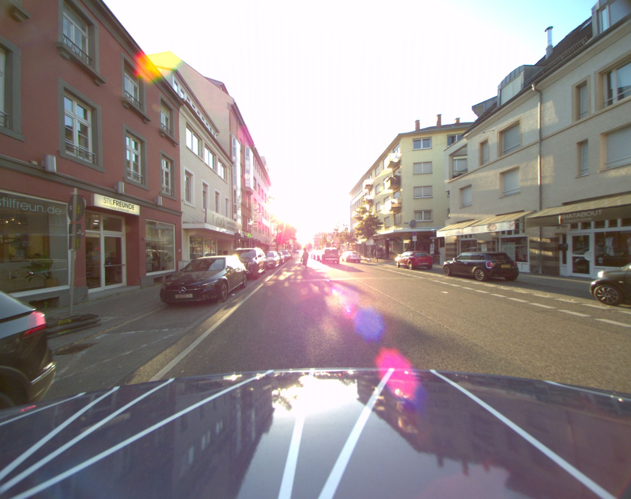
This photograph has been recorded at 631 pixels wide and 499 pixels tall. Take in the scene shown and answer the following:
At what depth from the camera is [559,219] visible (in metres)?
10.9

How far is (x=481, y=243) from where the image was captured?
56.8 ft

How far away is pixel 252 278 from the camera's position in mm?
14726

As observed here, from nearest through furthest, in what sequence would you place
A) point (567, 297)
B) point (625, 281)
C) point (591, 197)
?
point (625, 281) < point (567, 297) < point (591, 197)

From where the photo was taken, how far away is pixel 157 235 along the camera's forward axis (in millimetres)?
12554

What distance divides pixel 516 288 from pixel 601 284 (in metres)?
3.59

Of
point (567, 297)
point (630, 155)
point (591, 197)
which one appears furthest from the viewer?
point (591, 197)

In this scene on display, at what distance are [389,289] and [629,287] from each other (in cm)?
606

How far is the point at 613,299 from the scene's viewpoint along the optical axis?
20.9 feet

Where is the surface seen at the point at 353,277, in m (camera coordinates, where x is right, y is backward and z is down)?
(2.16, -13.31, 1.58)

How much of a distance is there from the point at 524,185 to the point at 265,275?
54.9 ft

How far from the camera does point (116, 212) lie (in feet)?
27.2

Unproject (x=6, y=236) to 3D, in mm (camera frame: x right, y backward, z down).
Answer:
(-12083, -9001, -511)

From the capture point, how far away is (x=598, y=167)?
10.5 m

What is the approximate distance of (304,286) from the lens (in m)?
10.4

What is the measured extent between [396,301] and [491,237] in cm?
1361

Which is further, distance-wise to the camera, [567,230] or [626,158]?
[567,230]

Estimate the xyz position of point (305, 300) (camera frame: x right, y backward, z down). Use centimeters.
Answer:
(-35, -771, 167)

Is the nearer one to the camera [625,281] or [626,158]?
[625,281]

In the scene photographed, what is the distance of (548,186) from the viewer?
41.5ft

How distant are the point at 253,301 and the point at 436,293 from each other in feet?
21.7

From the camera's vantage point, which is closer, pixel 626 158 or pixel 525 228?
pixel 626 158

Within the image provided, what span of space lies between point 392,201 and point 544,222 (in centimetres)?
2024
